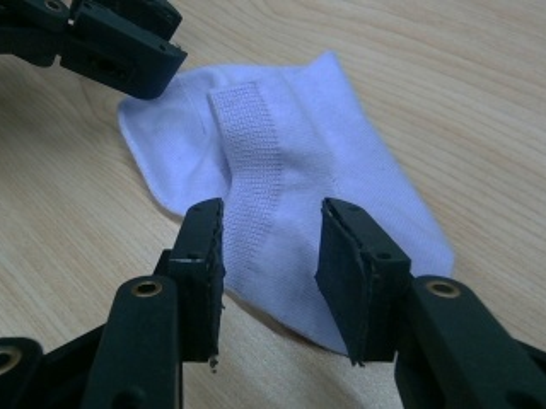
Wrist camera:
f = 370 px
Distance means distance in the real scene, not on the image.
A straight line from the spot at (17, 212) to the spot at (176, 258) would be 10.1 cm long.
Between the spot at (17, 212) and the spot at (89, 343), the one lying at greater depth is the spot at (17, 212).
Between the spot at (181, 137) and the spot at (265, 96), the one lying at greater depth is the spot at (181, 137).
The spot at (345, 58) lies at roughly 17.6 cm from the camera.
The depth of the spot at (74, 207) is 13.4 cm.
